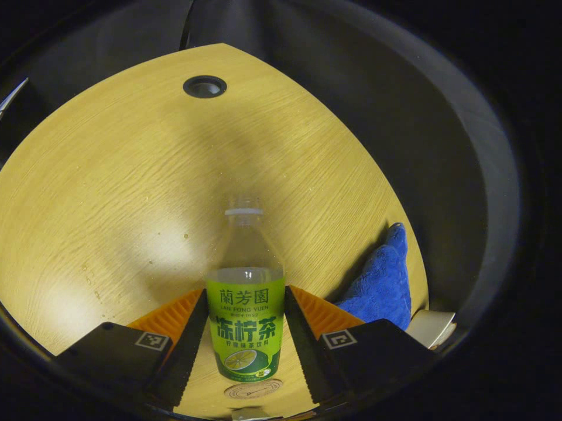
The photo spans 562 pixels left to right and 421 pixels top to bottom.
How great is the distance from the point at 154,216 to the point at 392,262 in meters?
0.26

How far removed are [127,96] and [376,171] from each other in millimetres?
335

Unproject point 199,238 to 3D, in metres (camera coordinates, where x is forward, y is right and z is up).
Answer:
(0.132, -0.062, -0.025)

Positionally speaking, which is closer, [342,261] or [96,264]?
[96,264]

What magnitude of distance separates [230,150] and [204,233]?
86mm

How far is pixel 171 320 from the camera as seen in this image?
0.07 metres

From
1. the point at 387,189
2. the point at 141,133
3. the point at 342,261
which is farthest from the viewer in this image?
the point at 387,189

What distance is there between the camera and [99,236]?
0.09 metres

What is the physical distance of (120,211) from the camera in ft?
0.35

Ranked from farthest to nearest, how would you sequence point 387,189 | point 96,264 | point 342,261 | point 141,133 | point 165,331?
point 387,189 > point 342,261 > point 141,133 > point 96,264 > point 165,331

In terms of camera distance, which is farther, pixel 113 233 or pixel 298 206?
pixel 298 206

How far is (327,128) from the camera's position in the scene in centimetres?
21.8

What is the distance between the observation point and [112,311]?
0.09 metres

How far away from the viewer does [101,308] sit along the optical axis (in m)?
0.08

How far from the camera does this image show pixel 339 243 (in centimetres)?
19.7

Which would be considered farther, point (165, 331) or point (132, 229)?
point (132, 229)

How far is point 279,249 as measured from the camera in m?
0.16

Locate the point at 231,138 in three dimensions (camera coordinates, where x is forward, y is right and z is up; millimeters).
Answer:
(158, -43, 76)

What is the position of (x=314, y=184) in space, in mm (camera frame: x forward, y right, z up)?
(192, 36, 31)

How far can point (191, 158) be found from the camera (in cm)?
13.9

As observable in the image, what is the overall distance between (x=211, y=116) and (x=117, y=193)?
0.388ft

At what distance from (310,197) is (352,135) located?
0.14 meters

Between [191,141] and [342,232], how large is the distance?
0.606ft
